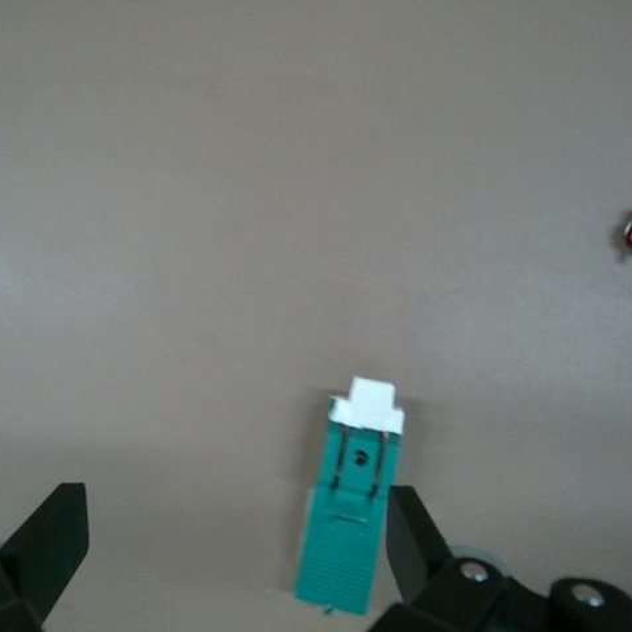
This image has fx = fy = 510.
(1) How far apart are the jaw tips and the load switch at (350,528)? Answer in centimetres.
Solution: ~15.4 cm
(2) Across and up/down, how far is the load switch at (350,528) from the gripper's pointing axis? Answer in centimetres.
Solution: 5.8 cm to the right / 6.9 cm down
